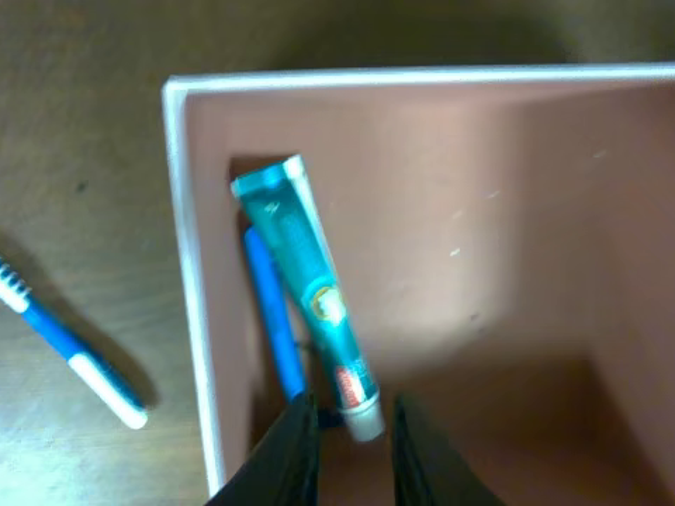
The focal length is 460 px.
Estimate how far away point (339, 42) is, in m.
0.21
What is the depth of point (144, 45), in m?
0.20
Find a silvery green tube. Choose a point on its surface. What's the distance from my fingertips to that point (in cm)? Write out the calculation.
Where the fingertips would meet: pixel (355, 416), depth ≈ 9.5 cm
Silvery green tube: pixel (272, 191), depth ≈ 20.9 cm
Ahead = object depth - fingertip depth = 20.9 - 9.5 = 11.4 cm
Right of the fingertips ≈ -3.9 cm
Down from the fingertips ≈ -6.2 cm
Straight-line distance = √(ahead² + right² + down²) = √(11.4² + (-3.9)² + (-6.2)²) = 13.6 cm
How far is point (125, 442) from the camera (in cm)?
24.4
